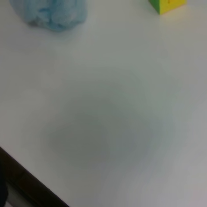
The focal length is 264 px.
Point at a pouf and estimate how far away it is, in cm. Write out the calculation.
Location: (49, 13)
Endpoints: (17, 16), (86, 16)
Span in the image = 86 - 17 = 69 px
Physical span ~ 11.3 cm
Distance from the camera = focal length * physical span / span in the image = 264 * 11.3 / 69 = 43.2 cm
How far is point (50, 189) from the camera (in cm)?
34.0
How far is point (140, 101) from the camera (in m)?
0.391
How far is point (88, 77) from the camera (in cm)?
41.0
